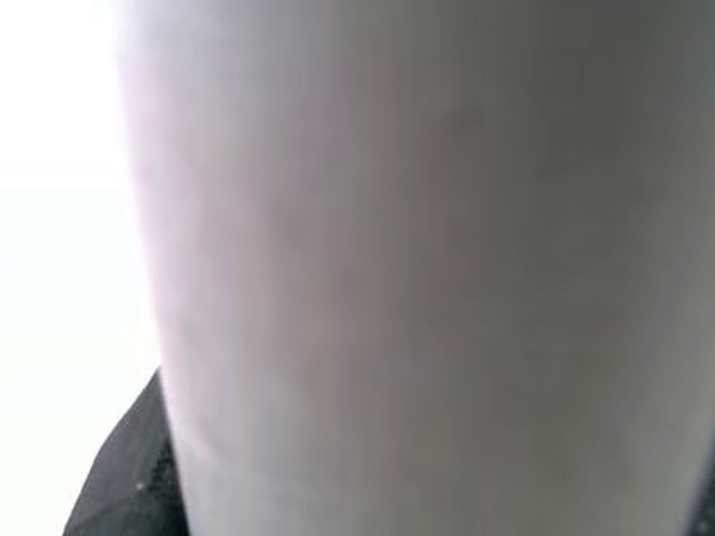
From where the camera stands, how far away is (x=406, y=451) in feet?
0.19

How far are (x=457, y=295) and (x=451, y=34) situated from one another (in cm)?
2.0

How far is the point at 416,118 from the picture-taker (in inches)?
1.85

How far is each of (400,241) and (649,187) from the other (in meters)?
0.02

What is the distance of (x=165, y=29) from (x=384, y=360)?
3.7cm

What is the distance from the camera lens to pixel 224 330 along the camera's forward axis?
0.06m

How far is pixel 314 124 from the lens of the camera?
5.0 centimetres

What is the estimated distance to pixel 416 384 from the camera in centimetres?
5.5

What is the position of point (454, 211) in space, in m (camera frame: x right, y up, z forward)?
(0.007, 0.004, 0.049)

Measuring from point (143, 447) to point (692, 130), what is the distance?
62mm

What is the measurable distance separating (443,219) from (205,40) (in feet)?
0.09

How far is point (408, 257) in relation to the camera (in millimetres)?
51

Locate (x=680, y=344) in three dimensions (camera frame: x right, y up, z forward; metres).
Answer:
(0.032, -0.008, 0.065)

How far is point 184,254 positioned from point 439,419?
28 millimetres

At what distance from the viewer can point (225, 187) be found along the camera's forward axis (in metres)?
0.06

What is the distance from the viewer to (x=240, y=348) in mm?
61

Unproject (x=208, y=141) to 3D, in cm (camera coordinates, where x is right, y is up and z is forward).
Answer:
(-1.4, 1.2, 6.0)

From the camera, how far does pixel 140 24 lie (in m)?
0.06
